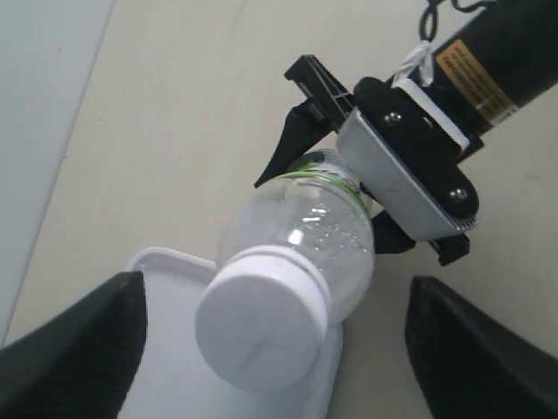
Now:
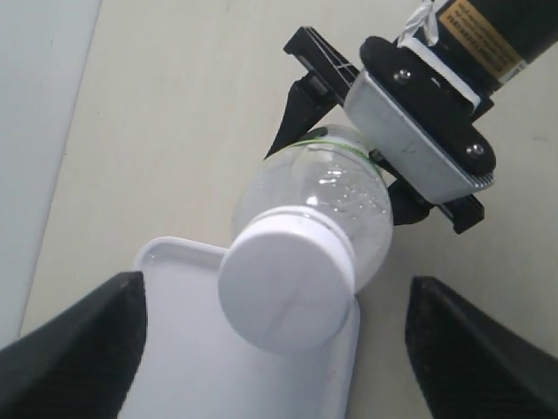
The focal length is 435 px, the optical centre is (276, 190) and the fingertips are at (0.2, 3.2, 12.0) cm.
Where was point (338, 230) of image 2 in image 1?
[316, 273]
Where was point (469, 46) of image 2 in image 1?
[463, 88]
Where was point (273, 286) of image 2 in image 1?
[247, 327]
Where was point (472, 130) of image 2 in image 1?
[458, 173]
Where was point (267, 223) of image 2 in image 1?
[247, 265]
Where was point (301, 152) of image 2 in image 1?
[290, 186]
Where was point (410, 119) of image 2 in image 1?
[397, 159]
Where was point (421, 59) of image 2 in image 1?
[413, 100]
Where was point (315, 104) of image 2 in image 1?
[311, 130]
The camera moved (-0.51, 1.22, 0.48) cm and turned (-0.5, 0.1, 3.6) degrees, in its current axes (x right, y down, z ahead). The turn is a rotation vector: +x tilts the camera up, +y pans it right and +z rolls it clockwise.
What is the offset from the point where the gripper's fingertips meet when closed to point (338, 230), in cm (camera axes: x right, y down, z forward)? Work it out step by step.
Match in image 1: (316, 273)
Lens distortion: small
With the camera's turn undone = (316, 273) rotated by (0.5, -0.1, -3.6) degrees = (320, 266)
Parallax in y = 266 − 230 = 36 px
Pixels from centre = 266 − 190 = 76 px
Depth = (focal length × move down − pixels from centre × move ahead) ÷ parallax = (435 × 1.22 − 76 × 0.48) ÷ 36 = (530.7 − 36.48) ÷ 36 = 494.22 ÷ 36 = 13.7 cm
Right of the camera = (x − centre x) × depth ÷ focal length = (338 − 276) × 13.7 ÷ 435 = 2.0 cm
Down from the camera = (y − centre y) × depth ÷ focal length = (230 − 190) × 13.7 ÷ 435 = 1.3 cm
From the fingertips = (right, down, depth) − fingertips = (2.0, 1.3, 13.7) − (0.2, 3.2, 12.0) = (1.8, -1.9, 1.7) cm
Between the fingers? no
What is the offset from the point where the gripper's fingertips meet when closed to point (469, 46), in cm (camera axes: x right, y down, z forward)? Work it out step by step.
Match in image 1: (463, 88)
Lens distortion: small
With the camera's turn undone = (463, 88) rotated by (0.5, -0.1, -3.6) degrees = (456, 73)
Parallax in y = 73 − 46 = 27 px
Pixels from centre = 73 − 190 = -117 px
Depth = (focal length × move down − pixels from centre × move ahead) ÷ parallax = (435 × 1.22 − (-117) × 0.48) ÷ 27 = (530.7 − (-56.16)) ÷ 27 = 586.86 ÷ 27 = 21.7 cm
Right of the camera ≈ 9.5 cm
Down from the camera ≈ -7.1 cm
From the fingertips = (right, down, depth) − fingertips = (9.5, -7.1, 21.7) − (0.2, 3.2, 12.0) = (9.3, -10.3, 9.7) cm
Between the fingers? no
